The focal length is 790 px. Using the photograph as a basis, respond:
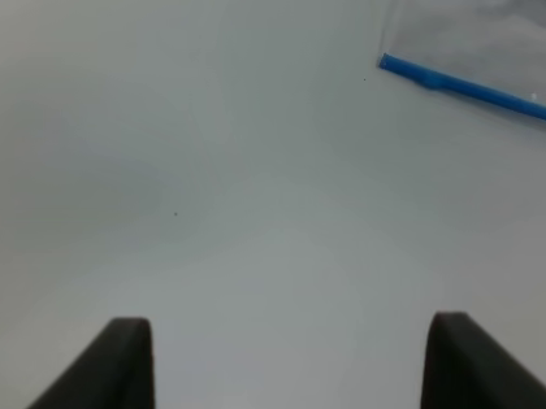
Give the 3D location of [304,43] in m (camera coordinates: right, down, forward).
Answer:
(0.019, -0.095, 0.464)

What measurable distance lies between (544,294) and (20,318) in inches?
9.45

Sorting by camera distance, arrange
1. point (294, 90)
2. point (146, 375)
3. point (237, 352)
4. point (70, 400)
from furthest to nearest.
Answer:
point (294, 90) → point (237, 352) → point (146, 375) → point (70, 400)

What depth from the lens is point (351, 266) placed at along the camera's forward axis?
1.234 feet

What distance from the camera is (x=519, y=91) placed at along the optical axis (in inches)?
17.96

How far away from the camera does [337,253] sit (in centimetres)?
38.0

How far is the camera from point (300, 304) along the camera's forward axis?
362 mm

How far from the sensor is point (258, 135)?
41.9 cm

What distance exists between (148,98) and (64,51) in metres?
0.06

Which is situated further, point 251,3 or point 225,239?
point 251,3

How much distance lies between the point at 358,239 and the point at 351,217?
0.044 feet

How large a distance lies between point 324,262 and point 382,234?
3.5 centimetres

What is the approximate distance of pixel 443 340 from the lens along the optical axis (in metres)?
0.11

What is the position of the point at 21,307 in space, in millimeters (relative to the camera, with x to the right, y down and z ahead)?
(-111, 45, 351)

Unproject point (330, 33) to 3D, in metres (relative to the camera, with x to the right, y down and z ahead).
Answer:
(0.035, -0.103, 0.471)

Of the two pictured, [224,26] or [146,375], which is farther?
[224,26]

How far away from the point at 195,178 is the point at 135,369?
295mm

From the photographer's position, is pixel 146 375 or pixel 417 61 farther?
pixel 417 61

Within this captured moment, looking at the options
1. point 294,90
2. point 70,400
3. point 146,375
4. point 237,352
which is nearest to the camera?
point 70,400

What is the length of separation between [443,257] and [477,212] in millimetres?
35

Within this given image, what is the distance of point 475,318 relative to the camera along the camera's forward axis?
365 mm

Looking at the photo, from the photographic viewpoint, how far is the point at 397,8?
1.606 feet

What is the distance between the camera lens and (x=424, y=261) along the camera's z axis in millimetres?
381
